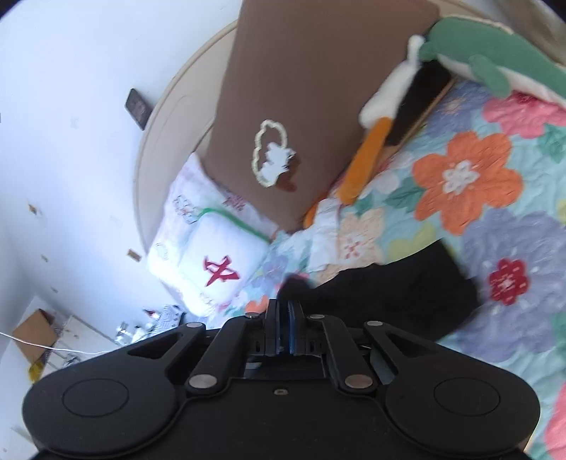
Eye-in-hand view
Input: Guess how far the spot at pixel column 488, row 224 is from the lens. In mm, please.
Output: About 221 millimeters
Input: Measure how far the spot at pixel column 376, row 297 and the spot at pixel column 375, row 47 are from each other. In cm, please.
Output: About 41.6 centimeters
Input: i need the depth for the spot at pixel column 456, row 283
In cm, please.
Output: About 22.7 centimeters
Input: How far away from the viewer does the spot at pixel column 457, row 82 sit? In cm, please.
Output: About 32.4 centimeters
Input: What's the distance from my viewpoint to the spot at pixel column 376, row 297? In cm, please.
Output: About 32.9 centimeters
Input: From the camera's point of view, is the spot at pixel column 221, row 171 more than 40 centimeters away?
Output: Yes
